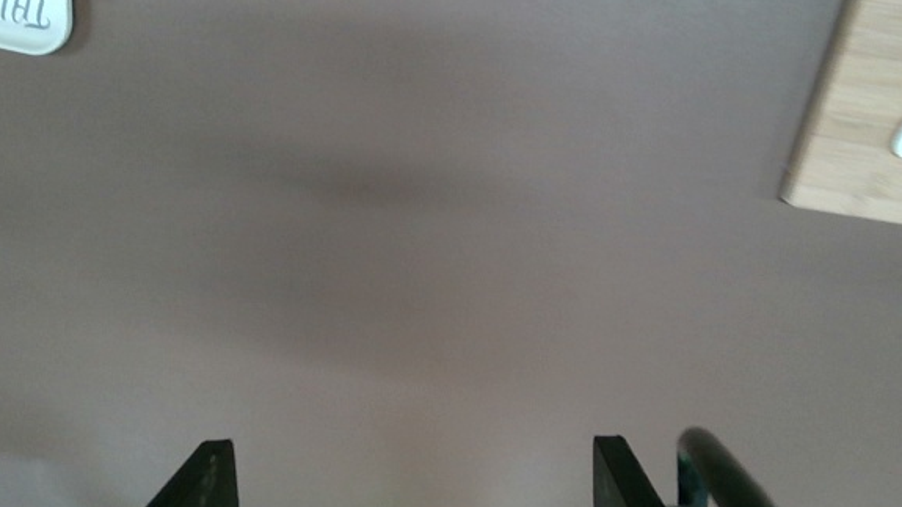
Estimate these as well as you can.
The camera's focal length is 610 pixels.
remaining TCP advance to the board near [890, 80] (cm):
27
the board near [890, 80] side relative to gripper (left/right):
right
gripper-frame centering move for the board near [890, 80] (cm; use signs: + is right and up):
(32, 13)
